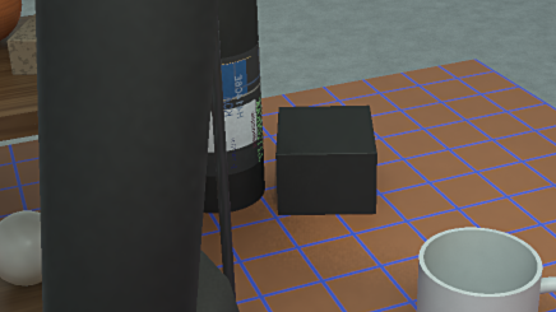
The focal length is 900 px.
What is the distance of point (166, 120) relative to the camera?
40.1 centimetres

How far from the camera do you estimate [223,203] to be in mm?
638

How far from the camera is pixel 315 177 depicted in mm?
818

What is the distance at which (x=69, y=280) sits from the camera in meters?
0.444

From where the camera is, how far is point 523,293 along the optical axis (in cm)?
56.6

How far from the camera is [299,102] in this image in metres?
1.061

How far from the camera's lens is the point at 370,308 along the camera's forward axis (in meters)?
0.712
